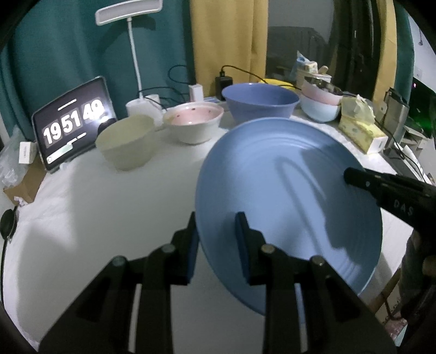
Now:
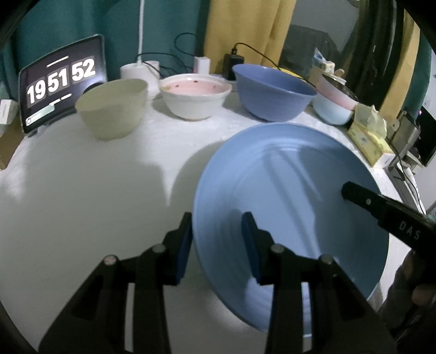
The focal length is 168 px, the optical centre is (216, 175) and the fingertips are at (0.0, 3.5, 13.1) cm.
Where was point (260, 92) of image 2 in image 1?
[247, 111]
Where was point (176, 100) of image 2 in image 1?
[179, 129]
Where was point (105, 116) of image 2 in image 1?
[123, 152]
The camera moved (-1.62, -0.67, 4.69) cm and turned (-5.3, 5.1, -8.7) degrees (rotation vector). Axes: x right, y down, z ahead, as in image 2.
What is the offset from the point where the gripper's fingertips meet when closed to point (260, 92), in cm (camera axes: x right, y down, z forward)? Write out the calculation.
In image 1: (247, 111)
Lens distortion: too large to triangulate
Estimated depth ≈ 22.9 cm
Right of the camera ≈ 6.8 cm
Down from the camera ≈ -12.7 cm
Offset = (right, down, depth) - fingertips = (6.8, -12.7, 22.9) - (0.0, 3.5, 13.1) = (6.8, -16.2, 9.8) cm
Is that point where the fingertips would close? no
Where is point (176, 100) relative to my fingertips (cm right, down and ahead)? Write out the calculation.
In image 1: (179, 129)
Lens distortion: small
Without the rotation = (179, 129) rotated by (5.3, -5.1, 8.7) degrees = (171, 104)
Parallax in x = 171 - 176 = -5 px, too small to triangulate
Estimated depth ≈ 22.1 cm
Right of the camera ≈ -5.9 cm
Down from the camera ≈ -10.9 cm
Offset = (right, down, depth) - fingertips = (-5.9, -10.9, 22.1) - (0.0, 3.5, 13.1) = (-5.9, -14.4, 9.0) cm
Is that point where the fingertips would close? no
